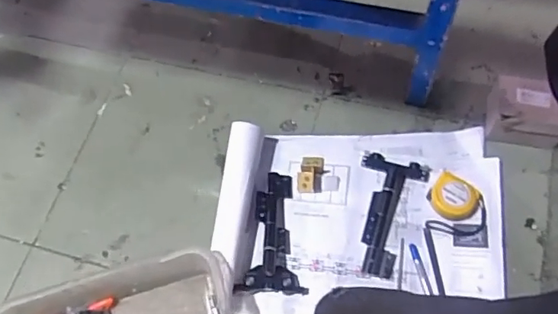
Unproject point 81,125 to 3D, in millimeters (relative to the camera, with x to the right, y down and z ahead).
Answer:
(-363, -58, 951)

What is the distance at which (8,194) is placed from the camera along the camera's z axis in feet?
2.956

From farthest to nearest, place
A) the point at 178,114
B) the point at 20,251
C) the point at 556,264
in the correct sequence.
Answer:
the point at 178,114, the point at 20,251, the point at 556,264

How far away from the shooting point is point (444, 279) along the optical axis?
2.522 feet

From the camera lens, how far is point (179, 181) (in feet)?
2.953

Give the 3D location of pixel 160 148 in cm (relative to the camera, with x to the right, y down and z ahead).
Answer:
(-21.3, -1.4, 92.5)

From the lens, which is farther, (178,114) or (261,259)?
(178,114)

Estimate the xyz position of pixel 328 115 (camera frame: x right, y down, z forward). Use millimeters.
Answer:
(89, -74, 921)

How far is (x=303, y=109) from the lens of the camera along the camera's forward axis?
3.045 ft

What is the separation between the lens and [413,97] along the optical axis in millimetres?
880

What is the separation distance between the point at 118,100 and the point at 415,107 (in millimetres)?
543

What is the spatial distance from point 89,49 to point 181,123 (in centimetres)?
25.9

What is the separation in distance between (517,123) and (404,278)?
298mm

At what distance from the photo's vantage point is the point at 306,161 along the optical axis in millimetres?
866

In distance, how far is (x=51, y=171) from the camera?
914 millimetres

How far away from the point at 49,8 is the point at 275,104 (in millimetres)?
516

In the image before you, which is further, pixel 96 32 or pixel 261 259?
pixel 96 32

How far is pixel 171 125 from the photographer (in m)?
0.941

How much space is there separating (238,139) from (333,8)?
0.843 feet

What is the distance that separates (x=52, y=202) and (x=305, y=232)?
1.438 ft

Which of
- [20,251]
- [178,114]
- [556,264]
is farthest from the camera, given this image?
[178,114]

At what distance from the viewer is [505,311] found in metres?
0.546

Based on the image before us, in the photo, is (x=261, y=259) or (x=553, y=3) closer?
(x=261, y=259)
